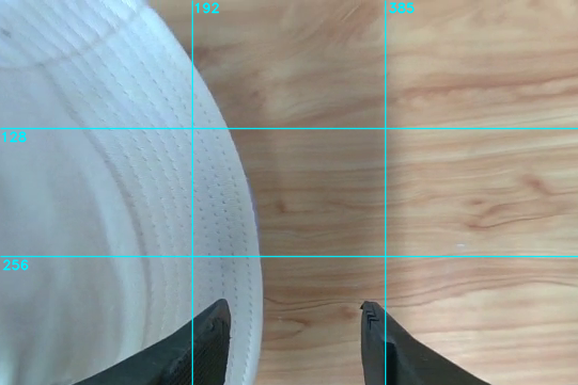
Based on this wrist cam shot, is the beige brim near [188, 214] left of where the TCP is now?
yes
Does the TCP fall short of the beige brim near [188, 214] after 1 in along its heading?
yes
